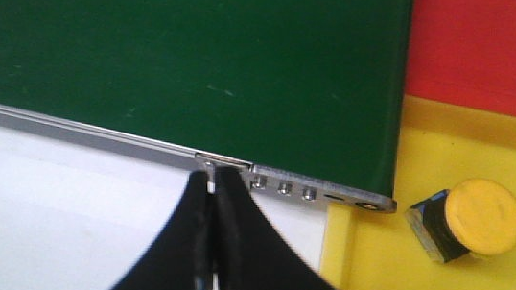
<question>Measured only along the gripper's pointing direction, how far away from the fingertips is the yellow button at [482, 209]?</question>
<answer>108 millimeters.</answer>
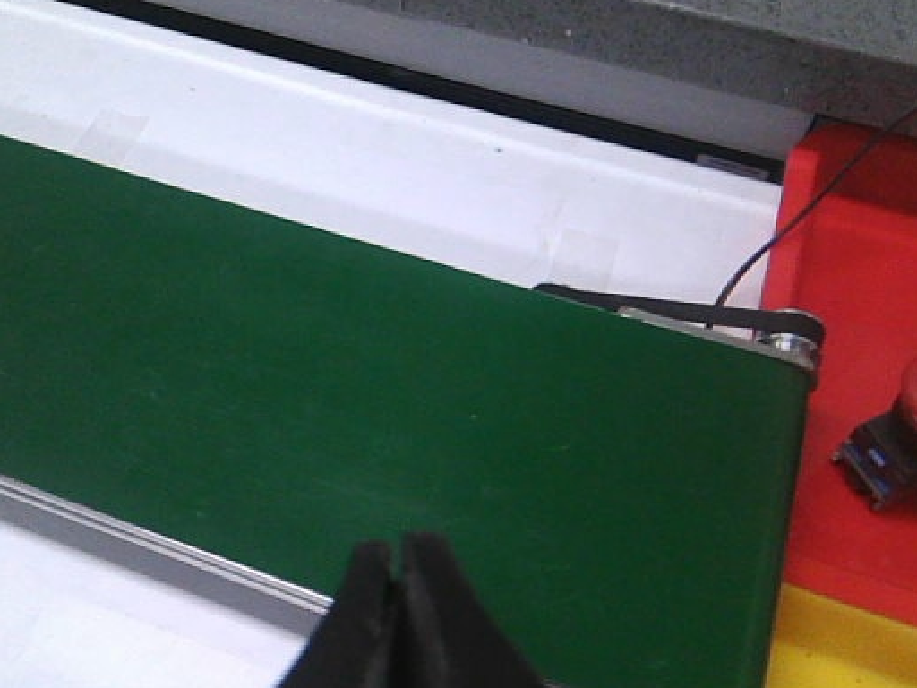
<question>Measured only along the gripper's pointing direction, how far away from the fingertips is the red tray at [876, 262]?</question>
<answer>346 millimeters.</answer>
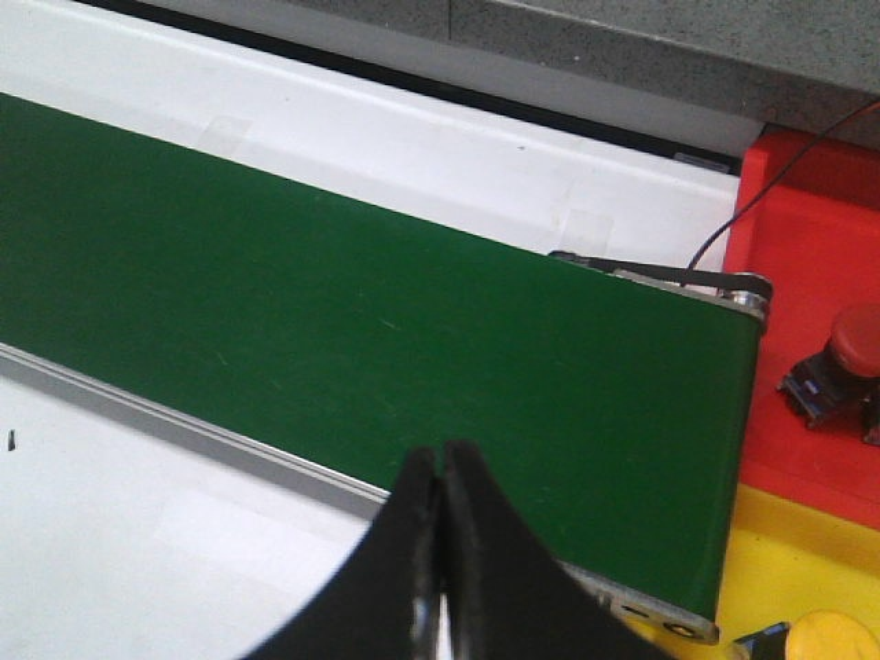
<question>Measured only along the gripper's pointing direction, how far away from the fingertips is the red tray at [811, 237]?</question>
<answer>339 millimeters.</answer>
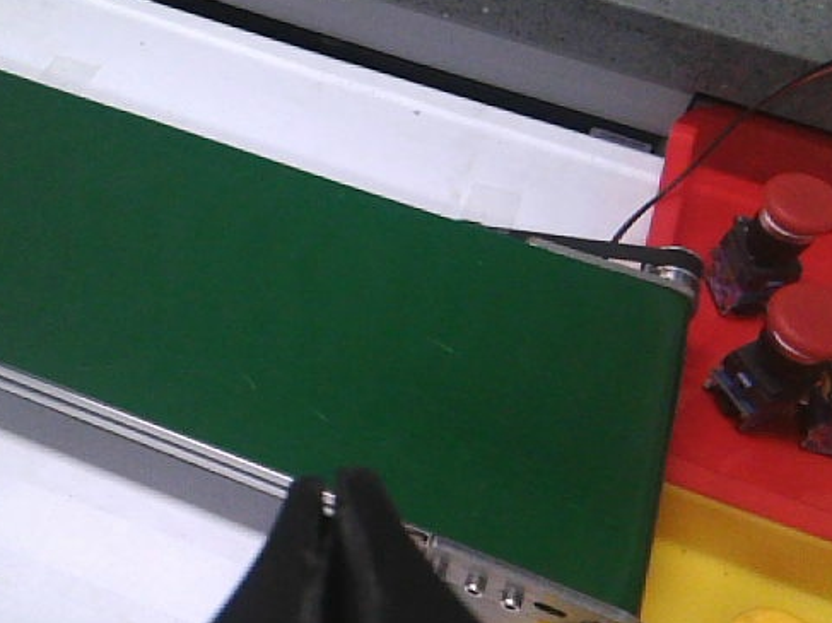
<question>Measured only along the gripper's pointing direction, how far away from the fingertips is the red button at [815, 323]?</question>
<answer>237 millimeters.</answer>
